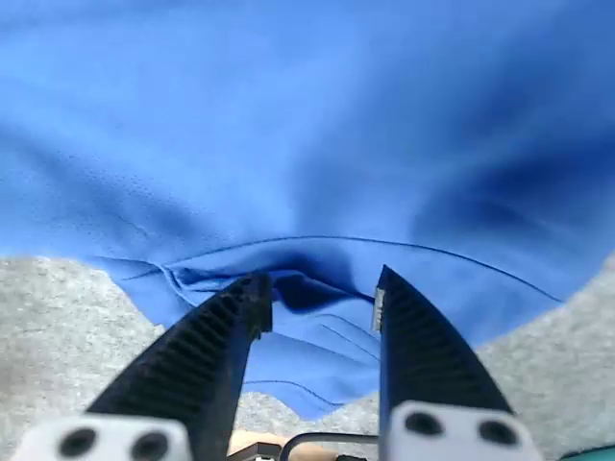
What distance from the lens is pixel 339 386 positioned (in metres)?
0.198

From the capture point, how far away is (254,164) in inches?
5.13

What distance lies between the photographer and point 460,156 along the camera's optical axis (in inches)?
4.88

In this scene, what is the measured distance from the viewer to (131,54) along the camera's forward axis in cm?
11.1

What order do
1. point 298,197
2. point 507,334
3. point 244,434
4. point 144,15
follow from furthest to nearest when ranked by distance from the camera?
point 244,434 → point 507,334 → point 298,197 → point 144,15

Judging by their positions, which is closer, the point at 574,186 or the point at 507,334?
the point at 574,186

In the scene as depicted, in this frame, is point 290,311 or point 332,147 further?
point 290,311

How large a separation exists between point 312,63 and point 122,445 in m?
0.091

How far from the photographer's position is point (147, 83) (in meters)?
0.116

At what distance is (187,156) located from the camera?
0.428ft

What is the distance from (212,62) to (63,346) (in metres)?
0.153

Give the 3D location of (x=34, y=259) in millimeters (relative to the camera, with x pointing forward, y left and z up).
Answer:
(162, 99, -13)

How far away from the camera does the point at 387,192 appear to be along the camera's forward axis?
134mm

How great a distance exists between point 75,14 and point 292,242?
0.288 ft

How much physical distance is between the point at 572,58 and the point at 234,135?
3.43 inches

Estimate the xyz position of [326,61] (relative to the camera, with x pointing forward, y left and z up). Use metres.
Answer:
(0.110, -0.006, 0.041)

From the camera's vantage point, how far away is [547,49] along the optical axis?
0.103 metres

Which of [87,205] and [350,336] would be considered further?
[350,336]

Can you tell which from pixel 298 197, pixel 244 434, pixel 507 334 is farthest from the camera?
pixel 244 434

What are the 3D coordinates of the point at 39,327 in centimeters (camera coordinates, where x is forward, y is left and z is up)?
(18.9, 11.3, -4.5)

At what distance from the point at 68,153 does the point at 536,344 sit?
18.5 cm

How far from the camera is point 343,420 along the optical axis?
0.737 feet

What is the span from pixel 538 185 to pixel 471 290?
4.5 centimetres
